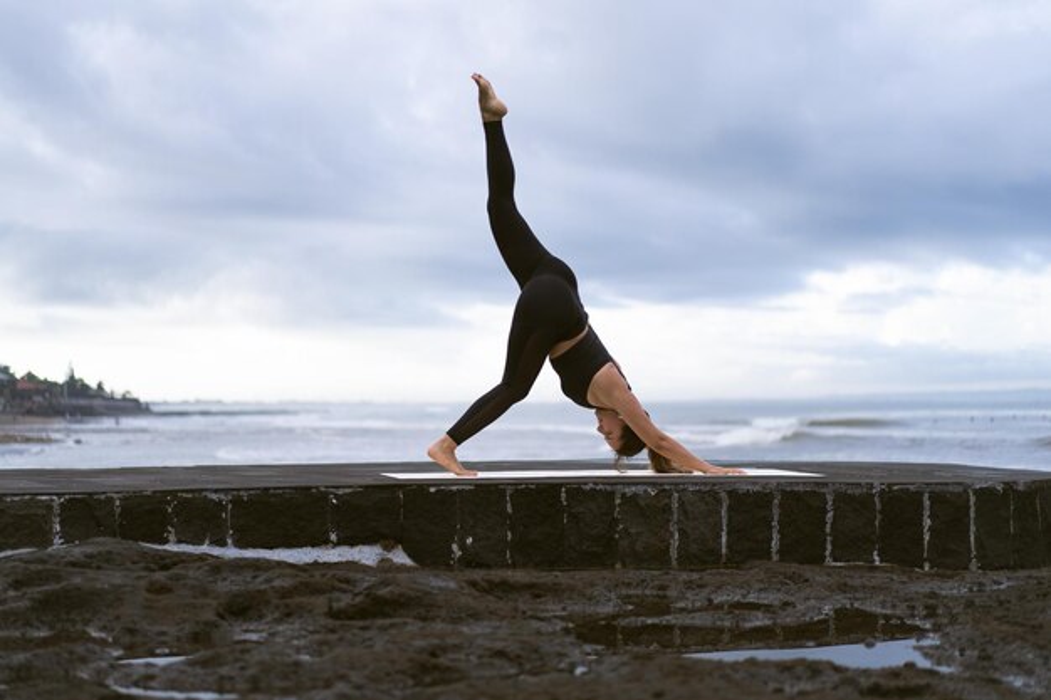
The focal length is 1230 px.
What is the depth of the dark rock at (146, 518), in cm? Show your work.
Endpoints: (118, 518), (169, 518)
True span: about 22.1 cm
Span in pixels = 169 - 118 = 51 px
Depth = focal length * true span / span in pixels = 1230 * 22.1 / 51 = 533.0 cm
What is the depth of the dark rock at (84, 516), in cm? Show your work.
Endpoints: (60, 519), (115, 519)
True span: about 23.8 cm
Span in pixels = 115 - 60 = 55 px
Depth = focal length * true span / span in pixels = 1230 * 23.8 / 55 = 532.3 cm
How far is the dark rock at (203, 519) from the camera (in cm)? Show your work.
Endpoints: (172, 526), (226, 526)
True span: about 24.0 cm
Span in pixels = 226 - 172 = 54 px
Depth = focal length * true span / span in pixels = 1230 * 24.0 / 54 = 546.7 cm
